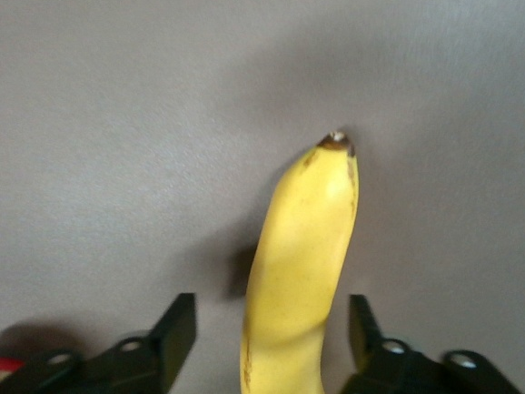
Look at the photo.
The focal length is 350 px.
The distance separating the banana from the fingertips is 5 centimeters.
